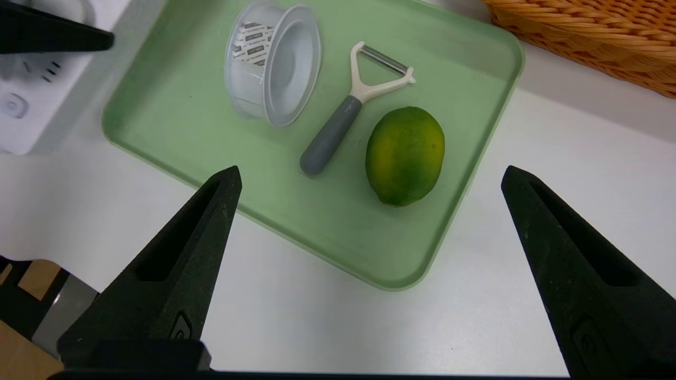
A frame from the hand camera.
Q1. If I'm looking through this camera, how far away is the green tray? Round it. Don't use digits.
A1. Thirty-seven centimetres.

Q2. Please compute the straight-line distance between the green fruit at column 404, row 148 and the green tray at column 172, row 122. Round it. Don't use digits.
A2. Twenty-six centimetres.

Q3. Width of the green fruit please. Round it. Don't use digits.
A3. Six centimetres.

